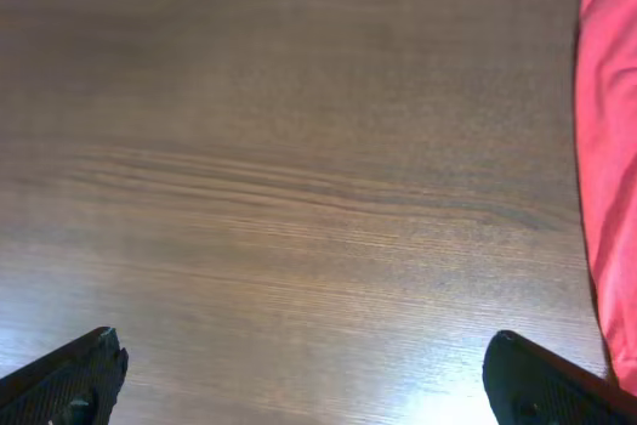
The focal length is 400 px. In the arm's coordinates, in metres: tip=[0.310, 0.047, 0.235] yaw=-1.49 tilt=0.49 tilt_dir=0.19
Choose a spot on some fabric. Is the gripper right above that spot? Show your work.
Fabric: pixel (635, 95)
Going straight down, the gripper lands at: (322, 262)
Error right in the picture ≈ 0.256 m
Error up in the picture ≈ 0.138 m
Picture right, in the arm's axes = (cos(yaw), sin(yaw)) = (cos(-1.49), sin(-1.49)) = (0.081, -0.997)
Picture up, in the arm's axes = (-sin(yaw), cos(yaw)) = (0.997, 0.081)
Move = error right × picture right + error up × picture up = 0.256 × (0.081, -0.997) + 0.138 × (0.997, 0.081) = (0.158, -0.244) m
New position = tip + move = (0.310, 0.047) + (0.158, -0.244) = (0.468, -0.197) m
Length of the move = √(0.158² + (-0.244)²) = 0.291 m
Lined up (within 0.02 m)? 0.291 ≥ 0.02, so no
